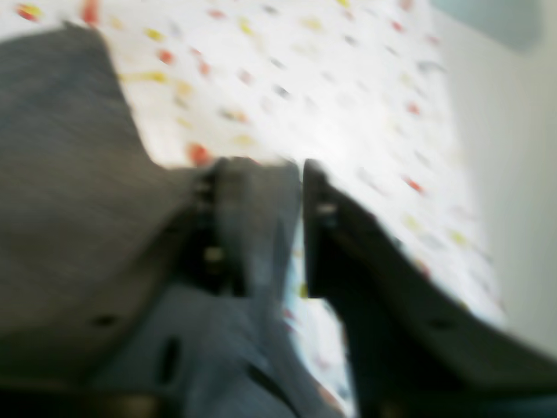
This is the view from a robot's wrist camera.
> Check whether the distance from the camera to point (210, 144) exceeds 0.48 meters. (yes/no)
no
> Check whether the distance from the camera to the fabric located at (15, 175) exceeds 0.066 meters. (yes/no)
yes
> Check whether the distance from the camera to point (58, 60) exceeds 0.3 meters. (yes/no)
no
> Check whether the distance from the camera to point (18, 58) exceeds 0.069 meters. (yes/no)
yes
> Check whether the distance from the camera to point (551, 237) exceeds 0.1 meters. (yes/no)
yes
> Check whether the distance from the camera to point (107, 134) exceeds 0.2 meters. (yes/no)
no
